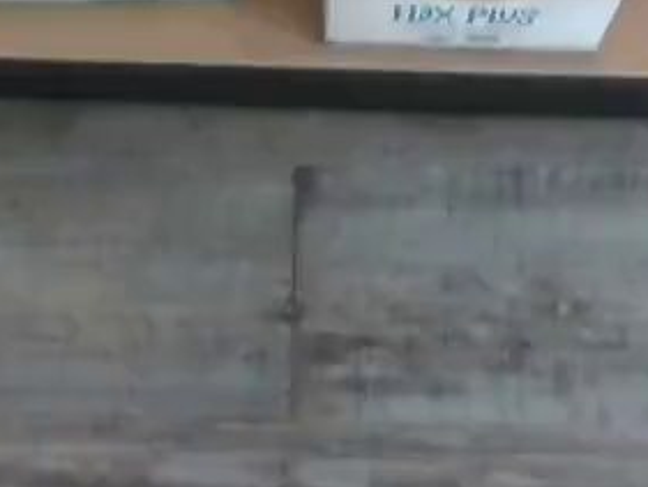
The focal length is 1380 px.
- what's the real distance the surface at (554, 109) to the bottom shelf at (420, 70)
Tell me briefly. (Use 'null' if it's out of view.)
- My estimate is 9.0 centimetres.
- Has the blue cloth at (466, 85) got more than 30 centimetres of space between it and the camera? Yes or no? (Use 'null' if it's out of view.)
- null
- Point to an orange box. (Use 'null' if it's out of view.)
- null
